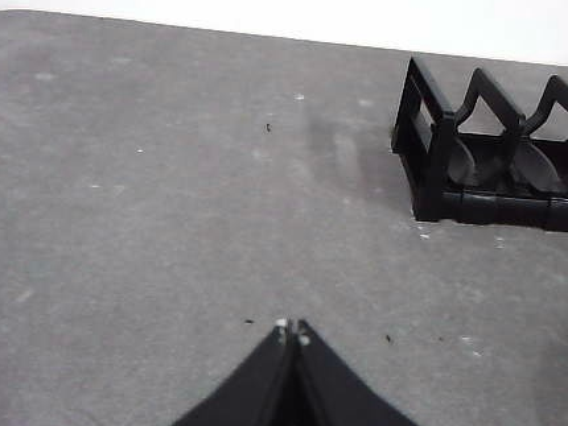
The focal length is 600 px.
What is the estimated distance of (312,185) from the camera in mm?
440

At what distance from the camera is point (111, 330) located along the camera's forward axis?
0.972ft

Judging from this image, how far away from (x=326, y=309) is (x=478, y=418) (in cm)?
9.4

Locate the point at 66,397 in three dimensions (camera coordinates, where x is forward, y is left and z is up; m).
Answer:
(0.260, 0.094, -0.080)

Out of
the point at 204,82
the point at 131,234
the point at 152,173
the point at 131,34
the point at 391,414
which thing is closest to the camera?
the point at 391,414

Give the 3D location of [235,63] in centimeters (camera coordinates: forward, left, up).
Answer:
(65.0, 5.2, 16.1)

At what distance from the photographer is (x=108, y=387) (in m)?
0.267

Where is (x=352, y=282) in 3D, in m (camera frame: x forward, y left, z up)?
(0.346, -0.039, -0.041)

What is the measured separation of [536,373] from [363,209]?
16.3 centimetres

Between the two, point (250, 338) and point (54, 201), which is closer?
point (250, 338)

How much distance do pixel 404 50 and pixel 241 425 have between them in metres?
0.743

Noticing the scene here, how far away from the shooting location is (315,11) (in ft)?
2.455

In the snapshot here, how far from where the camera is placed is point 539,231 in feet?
1.363

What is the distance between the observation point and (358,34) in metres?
0.765

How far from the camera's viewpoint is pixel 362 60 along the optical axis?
70.8 centimetres

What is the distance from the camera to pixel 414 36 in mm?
768

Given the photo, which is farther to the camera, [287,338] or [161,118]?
[161,118]

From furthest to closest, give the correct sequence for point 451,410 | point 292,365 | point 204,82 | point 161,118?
point 204,82
point 161,118
point 451,410
point 292,365

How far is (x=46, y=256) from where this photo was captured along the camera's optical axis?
340 millimetres

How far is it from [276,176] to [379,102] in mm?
198

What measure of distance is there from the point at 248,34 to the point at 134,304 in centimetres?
51.2

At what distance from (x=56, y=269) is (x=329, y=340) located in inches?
6.06

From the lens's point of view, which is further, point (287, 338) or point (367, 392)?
point (287, 338)
